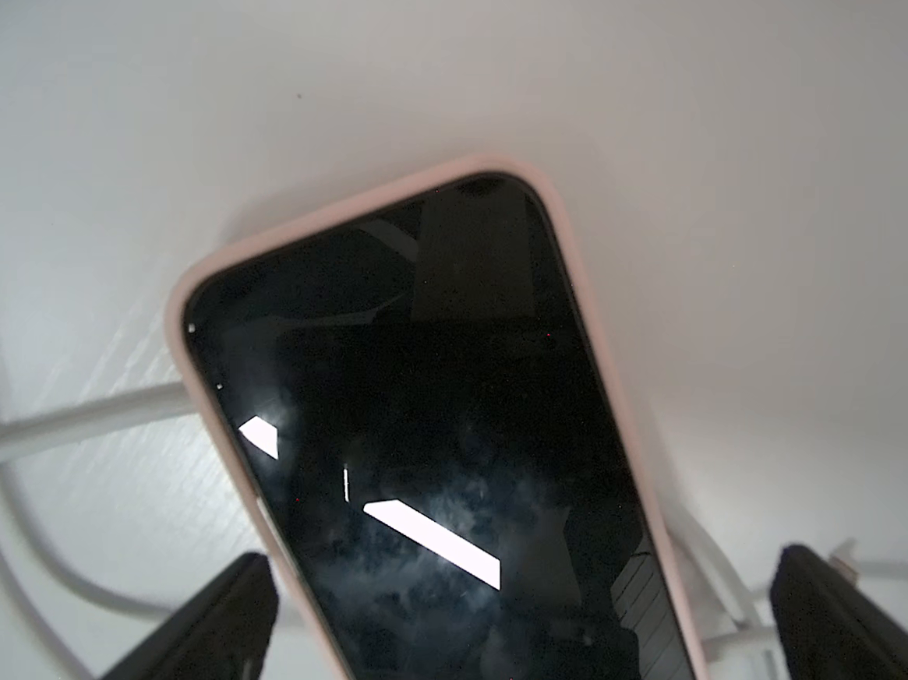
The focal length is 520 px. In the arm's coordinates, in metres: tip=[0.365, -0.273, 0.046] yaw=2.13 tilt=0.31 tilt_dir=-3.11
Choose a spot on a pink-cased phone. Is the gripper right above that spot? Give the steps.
Pink-cased phone: at (377, 204)
Spot straight below the gripper: (517, 496)
Gap right in the image ≈ -0.027 m
Gap up in the image ≈ 0.059 m
Image right, in the arm's axes = (cos(yaw), sin(yaw)) = (cos(2.13), sin(2.13)) = (-0.531, 0.848)
Image up, in the arm's axes = (-sin(yaw), cos(yaw)) = (-0.848, -0.531)
Move = gap right · image right + gap up · image up = -0.027 · (-0.531, 0.848) + 0.059 · (-0.848, -0.531) = (-0.036, -0.054) m
New position = tip + move = (0.365, -0.273) + (-0.036, -0.054) = (0.329, -0.327) m
Distance to move = √((-0.036)² + (-0.054)²) = 0.065 m
Lined up (within 0.02 m)? 0.065 ≥ 0.02, so no
